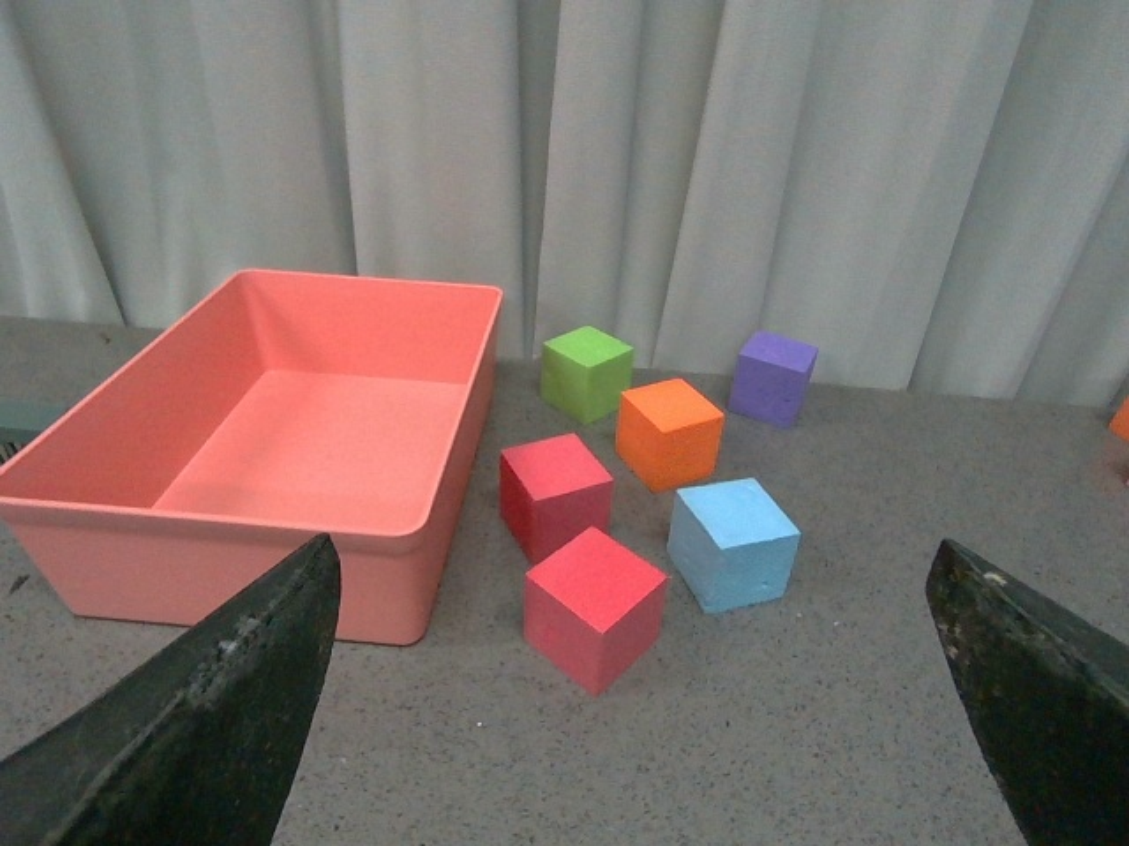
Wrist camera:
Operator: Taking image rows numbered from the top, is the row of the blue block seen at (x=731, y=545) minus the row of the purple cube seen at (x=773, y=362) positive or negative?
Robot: positive
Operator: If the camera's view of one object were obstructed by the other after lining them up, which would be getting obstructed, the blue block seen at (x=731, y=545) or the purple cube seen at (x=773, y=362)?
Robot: the purple cube
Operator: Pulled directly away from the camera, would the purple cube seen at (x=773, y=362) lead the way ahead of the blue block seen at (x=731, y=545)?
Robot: yes
